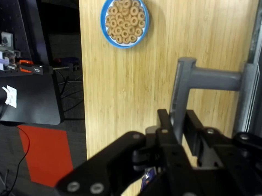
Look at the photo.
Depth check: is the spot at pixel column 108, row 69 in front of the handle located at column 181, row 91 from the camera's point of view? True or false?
False

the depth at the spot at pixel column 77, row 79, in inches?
It's about 51.1 inches away.

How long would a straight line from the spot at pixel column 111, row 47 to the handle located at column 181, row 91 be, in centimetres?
Close to 31.8 centimetres.

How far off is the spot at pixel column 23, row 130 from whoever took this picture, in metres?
Around 1.801 metres.

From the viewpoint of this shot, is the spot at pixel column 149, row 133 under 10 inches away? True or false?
True

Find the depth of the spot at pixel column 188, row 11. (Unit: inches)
Roughly 13.7 inches.

